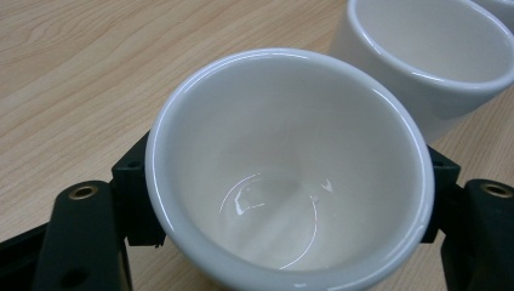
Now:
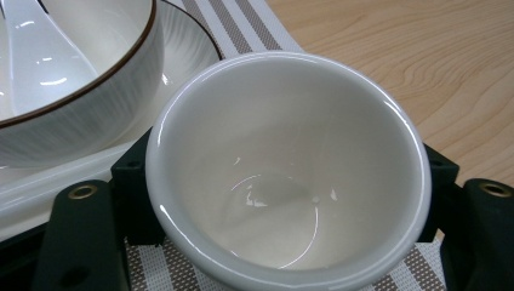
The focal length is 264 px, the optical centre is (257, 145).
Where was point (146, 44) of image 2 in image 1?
out of view
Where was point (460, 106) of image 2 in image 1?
[96, 52]
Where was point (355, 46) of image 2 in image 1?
out of view
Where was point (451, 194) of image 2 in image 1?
on the gripper
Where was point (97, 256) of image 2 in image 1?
on the gripper
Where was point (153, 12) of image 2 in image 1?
out of view
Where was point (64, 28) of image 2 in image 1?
out of view
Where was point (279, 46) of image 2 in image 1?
out of view
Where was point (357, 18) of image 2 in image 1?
out of view
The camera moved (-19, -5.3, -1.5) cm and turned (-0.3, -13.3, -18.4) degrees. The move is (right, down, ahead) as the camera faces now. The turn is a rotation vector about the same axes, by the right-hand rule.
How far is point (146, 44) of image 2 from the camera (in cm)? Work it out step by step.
Match in image 1: out of view, so can't triangulate
Depth by eye: about 10.4 cm
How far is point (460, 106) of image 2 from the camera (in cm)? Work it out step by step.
Match in image 1: (96, 52)
Lens distortion: small
With the camera's turn undone = (96, 52) rotated by (0.3, 13.3, 18.4) degrees = (203, 26)
Disparity in x = 203 - 460 = -257 px
Pixels from centre = 203 - 257 = -54 px
Depth = (focal length * move right - pixels from centre * move ahead) / disparity = (264 * (-19) - (-54) * (-1.5)) / (-257) = (-5016 - 81) / (-257) = -5097 / (-257) = 19.8 cm
